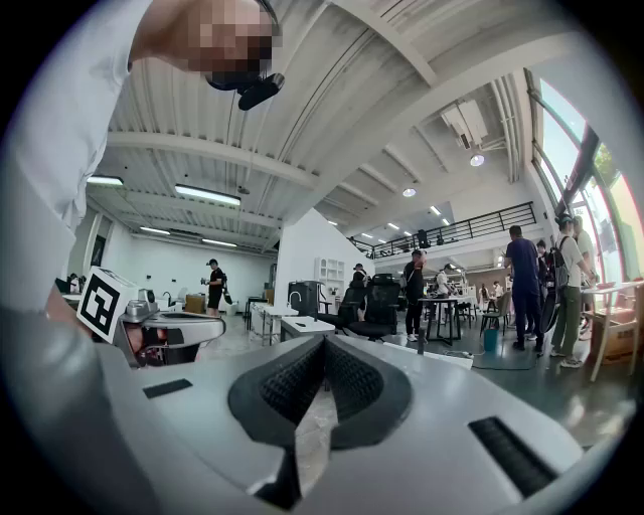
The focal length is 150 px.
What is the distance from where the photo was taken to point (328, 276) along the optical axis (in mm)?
4789

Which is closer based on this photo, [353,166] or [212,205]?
[353,166]

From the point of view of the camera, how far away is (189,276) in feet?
15.263

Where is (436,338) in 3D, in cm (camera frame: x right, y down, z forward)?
(199.9, 144.5, 223.3)

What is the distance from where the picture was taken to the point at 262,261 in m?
6.083

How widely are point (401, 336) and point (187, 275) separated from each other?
23.504ft

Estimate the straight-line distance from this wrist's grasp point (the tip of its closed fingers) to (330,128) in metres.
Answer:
2.083

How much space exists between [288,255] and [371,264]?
13.162 feet

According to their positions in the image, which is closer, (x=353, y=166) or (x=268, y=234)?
(x=353, y=166)

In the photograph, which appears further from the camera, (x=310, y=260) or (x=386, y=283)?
(x=310, y=260)

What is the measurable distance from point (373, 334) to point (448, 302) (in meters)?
1.505

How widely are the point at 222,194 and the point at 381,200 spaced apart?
27.443 ft

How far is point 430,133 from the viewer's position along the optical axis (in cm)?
387.9

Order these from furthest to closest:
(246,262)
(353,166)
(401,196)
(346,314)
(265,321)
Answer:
(401,196) → (246,262) → (265,321) → (346,314) → (353,166)

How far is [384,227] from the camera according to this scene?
9.503 meters

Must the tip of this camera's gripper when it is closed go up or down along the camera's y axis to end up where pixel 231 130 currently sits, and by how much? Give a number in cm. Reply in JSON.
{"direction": "up", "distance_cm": 165.6}

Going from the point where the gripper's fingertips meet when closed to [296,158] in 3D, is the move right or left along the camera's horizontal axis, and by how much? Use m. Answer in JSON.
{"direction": "left", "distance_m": 0.420}

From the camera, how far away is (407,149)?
16.092ft

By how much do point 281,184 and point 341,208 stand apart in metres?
6.882

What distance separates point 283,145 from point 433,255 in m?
6.853

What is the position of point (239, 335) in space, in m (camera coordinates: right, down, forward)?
(-2.087, 1.850, 3.178)

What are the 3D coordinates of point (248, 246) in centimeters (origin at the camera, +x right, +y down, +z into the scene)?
(-312.8, -48.9, 569.5)

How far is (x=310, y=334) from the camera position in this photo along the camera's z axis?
1464 millimetres

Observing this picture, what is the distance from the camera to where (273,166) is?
6.251 feet

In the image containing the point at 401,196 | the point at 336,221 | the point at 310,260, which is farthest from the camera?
the point at 336,221

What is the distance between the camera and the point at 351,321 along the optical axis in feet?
6.763

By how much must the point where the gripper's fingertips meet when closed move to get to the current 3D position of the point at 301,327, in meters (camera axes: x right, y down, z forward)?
(-0.267, 0.700, 1.477)
